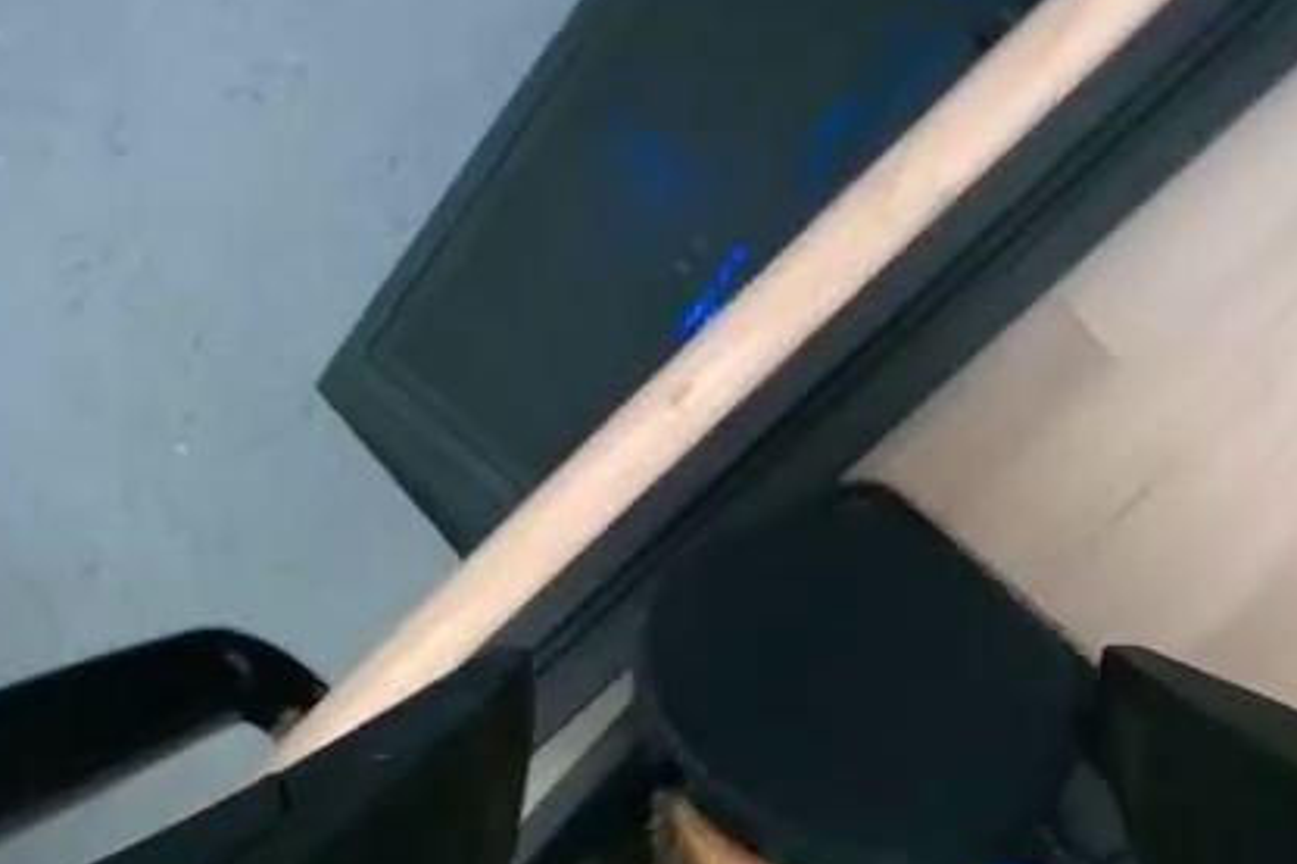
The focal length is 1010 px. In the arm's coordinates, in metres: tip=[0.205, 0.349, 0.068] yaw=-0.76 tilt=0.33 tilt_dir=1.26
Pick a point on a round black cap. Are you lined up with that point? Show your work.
Round black cap: at (865, 684)
Where the gripper would land: (808, 681)
Error right in the image ≈ 0.006 m
Error up in the image ≈ 0.001 m
Image right, in the arm's axes = (cos(yaw), sin(yaw)) = (cos(-0.76), sin(-0.76)) = (0.725, -0.689)
Image up, in the arm's axes = (-sin(yaw), cos(yaw)) = (0.689, 0.725)
Move = error right × image right + error up × image up = 0.006 × (0.725, -0.689) + 0.001 × (0.689, 0.725) = (0.005, -0.003) m
New position = tip + move = (0.205, 0.349) + (0.005, -0.003) = (0.210, 0.346) m
Length of the move = √(0.005² + (-0.003)²) = 0.006 m
Lined up (within 0.02 m)? 0.006 < 0.02, so yes
